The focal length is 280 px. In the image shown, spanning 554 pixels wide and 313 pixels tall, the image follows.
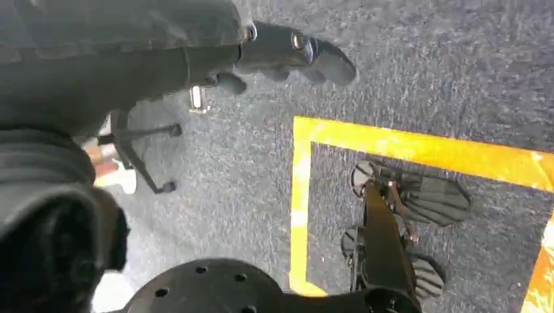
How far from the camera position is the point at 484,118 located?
18.35 inches

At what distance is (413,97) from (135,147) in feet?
3.21

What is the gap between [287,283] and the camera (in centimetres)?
80.2

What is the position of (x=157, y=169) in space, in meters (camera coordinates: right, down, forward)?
(-0.458, 0.041, 1.023)

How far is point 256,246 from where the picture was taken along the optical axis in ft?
2.74

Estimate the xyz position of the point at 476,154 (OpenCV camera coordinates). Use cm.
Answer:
(33.9, -0.7, 48.2)

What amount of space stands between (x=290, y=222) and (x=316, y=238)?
8.1 cm

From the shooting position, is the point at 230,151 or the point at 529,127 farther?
the point at 230,151

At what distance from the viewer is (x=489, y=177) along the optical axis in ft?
1.57

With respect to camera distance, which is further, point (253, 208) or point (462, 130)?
point (253, 208)

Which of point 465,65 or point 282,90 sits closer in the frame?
point 465,65

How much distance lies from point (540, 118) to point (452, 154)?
0.13 meters

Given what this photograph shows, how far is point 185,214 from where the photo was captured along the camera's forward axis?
989 mm

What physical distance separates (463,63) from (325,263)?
0.53 m

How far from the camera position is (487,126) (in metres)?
0.47

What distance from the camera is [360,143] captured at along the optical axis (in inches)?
23.50

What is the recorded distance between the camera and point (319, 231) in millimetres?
704

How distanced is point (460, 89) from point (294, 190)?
417 millimetres

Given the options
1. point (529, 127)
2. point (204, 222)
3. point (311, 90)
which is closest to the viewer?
point (529, 127)

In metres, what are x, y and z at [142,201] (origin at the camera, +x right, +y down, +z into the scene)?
(-0.566, 0.175, 1.126)

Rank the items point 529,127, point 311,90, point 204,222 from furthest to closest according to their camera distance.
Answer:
point 204,222 → point 311,90 → point 529,127

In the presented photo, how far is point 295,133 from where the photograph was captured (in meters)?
0.68

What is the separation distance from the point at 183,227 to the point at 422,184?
0.81m
